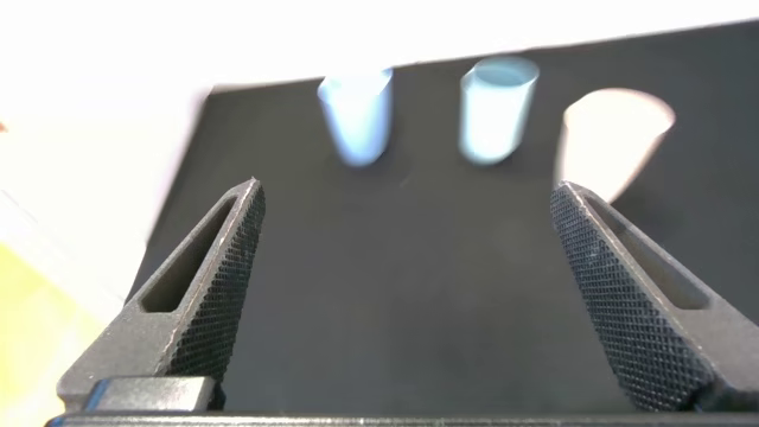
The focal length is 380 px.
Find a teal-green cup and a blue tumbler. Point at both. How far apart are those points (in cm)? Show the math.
Teal-green cup: at (496, 107), depth ≈ 41.5 cm
Blue tumbler: at (355, 113), depth ≈ 45.0 cm
Difference in the image plane ≈ 15.5 cm
Depth difference = 45.0 - 41.5 = 3.5 cm
Distance = √(difference in the image plane² + depth difference²) = √(15.5² + 3.5²) = 15.9 cm
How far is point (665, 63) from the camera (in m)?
0.645
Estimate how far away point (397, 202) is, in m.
0.463
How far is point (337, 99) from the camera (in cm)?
44.1
